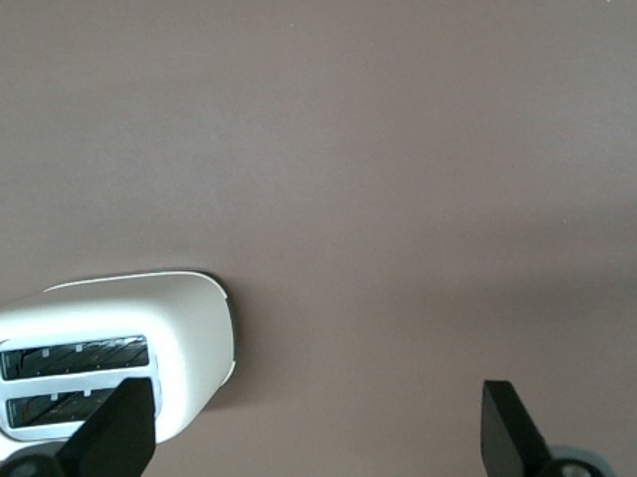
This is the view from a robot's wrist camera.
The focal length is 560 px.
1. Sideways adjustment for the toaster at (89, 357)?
left: 0.236 meters
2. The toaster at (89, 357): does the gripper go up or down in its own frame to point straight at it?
down
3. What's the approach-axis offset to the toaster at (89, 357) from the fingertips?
0.345 meters
